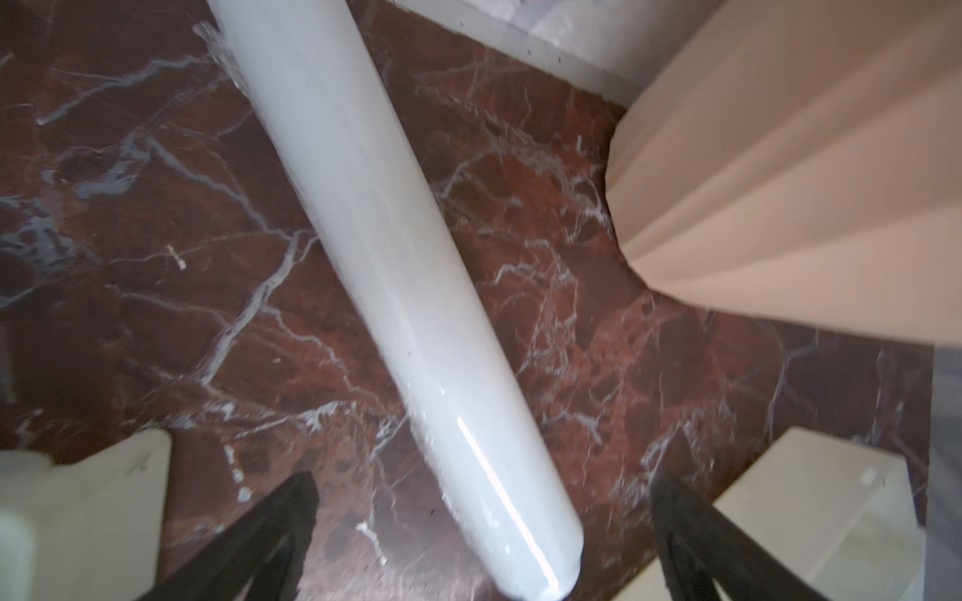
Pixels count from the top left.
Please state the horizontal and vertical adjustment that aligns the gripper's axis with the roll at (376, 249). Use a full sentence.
To line the gripper up with the roll at (376, 249) in its own frame, it should move 4.4 centimetres to the left and 4.0 centimetres up.

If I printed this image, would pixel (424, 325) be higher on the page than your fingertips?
Yes.

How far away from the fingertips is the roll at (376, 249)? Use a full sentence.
The roll is located 9.7 centimetres from the end effector's fingertips.

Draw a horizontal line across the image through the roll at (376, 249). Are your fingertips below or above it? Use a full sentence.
The fingertips appear below the roll at (376, 249) in the image.

